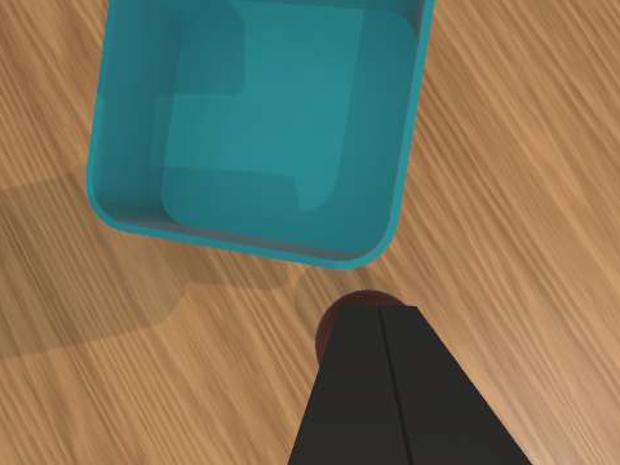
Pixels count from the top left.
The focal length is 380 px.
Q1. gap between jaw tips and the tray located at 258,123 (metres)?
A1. 0.123m

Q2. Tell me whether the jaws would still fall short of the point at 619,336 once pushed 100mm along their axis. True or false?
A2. False

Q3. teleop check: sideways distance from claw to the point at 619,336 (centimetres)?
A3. 10.9cm right

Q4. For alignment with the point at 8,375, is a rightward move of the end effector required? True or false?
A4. False

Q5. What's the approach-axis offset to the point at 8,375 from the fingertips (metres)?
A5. 0.070m

